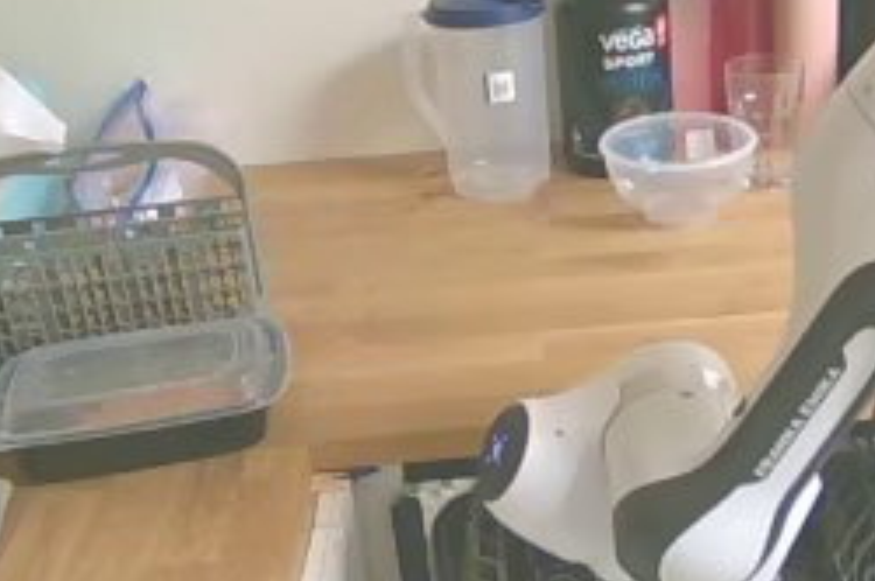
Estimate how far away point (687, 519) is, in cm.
80.8
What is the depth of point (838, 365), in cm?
77.3
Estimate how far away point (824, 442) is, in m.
0.80
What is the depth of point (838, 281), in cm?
77.0
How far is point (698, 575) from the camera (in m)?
0.82
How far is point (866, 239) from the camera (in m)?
0.77
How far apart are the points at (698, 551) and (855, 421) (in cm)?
12.0
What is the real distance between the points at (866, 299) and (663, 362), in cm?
18.5
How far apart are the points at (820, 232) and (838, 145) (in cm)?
5.0
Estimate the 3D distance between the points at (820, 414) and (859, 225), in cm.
11.1
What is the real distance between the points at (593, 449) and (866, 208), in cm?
25.8
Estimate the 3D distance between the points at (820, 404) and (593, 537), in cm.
21.4
